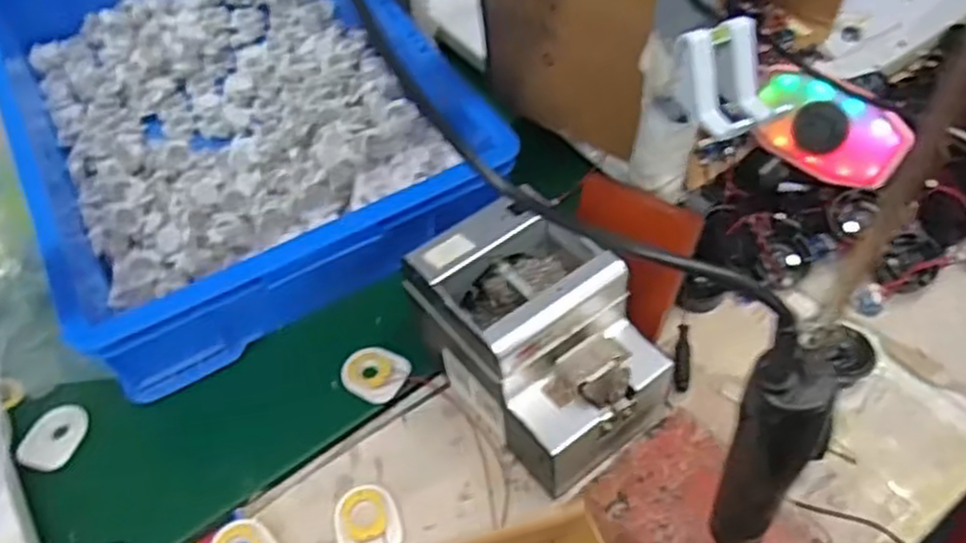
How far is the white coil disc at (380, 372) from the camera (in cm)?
68.8
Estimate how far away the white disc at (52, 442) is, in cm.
66.4
